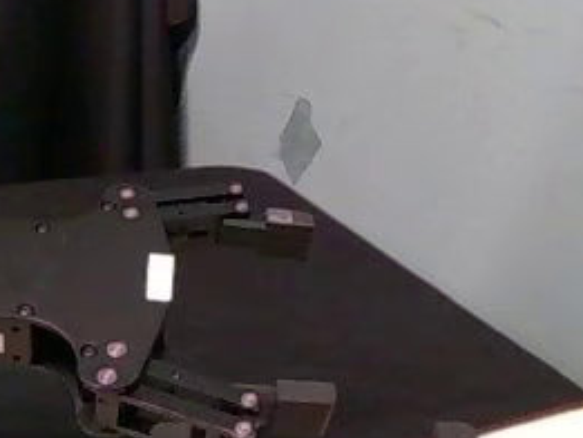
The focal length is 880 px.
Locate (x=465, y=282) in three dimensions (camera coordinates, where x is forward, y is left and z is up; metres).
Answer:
(0.569, -0.111, -0.040)

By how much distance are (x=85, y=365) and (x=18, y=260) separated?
45 millimetres

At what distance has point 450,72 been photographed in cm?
55.8

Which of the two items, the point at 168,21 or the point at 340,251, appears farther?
the point at 168,21

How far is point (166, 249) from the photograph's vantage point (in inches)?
11.25

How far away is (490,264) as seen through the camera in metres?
0.546

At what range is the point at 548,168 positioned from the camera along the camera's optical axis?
497mm

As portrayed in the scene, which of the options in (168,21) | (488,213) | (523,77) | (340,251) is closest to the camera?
(523,77)

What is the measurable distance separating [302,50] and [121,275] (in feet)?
1.518

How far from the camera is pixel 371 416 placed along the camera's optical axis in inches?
17.49

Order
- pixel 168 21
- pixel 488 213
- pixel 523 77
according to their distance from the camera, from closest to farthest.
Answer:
pixel 523 77 → pixel 488 213 → pixel 168 21

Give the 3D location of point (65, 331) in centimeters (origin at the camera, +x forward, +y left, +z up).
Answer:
(26.0, 6.7, -3.3)

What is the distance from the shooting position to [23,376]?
45.3 centimetres

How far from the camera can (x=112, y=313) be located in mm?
266

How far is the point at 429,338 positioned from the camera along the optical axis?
522 millimetres

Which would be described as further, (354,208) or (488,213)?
(354,208)

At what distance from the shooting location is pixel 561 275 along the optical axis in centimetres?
49.8

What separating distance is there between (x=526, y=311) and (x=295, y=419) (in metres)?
0.294

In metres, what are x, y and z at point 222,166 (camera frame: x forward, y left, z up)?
(0.804, 0.064, 0.048)

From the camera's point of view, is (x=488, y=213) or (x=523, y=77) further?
(x=488, y=213)

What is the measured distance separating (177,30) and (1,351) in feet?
2.136

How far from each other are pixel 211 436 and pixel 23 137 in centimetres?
65.6

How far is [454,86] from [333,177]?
0.162 m
